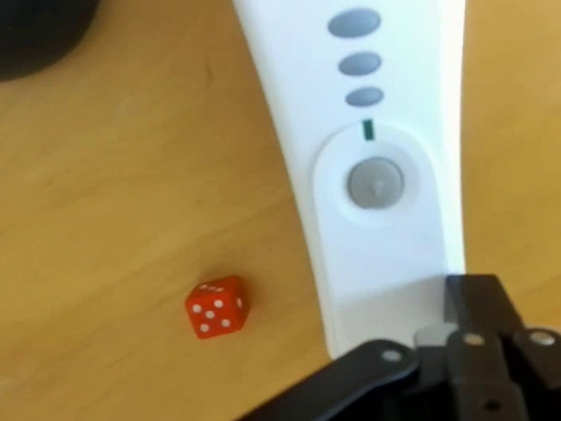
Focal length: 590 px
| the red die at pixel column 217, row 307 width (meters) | 0.02 |
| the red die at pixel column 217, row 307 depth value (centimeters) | 20 |
